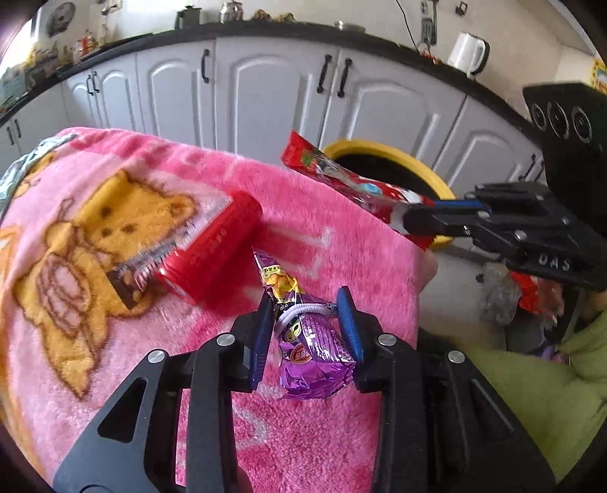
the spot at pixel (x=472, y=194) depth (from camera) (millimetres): 130
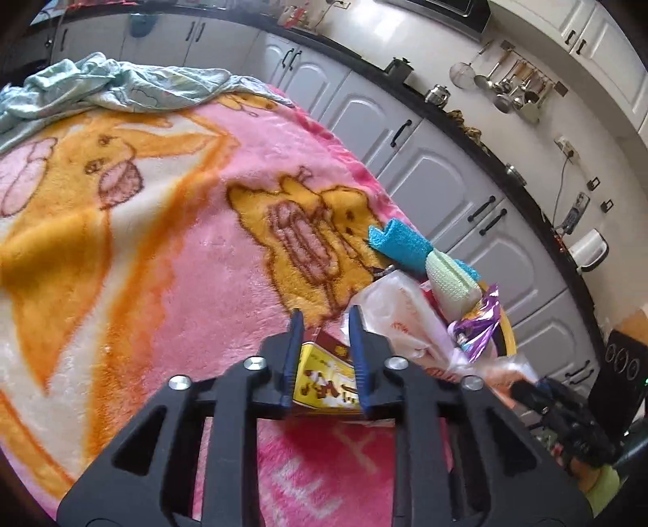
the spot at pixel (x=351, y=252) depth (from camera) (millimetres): 269
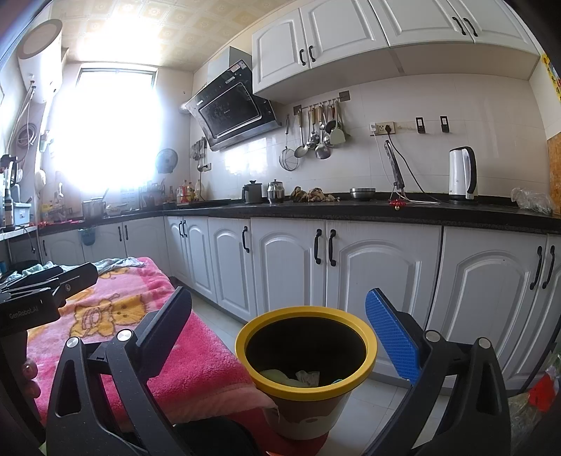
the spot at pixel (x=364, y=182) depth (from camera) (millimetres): 1154
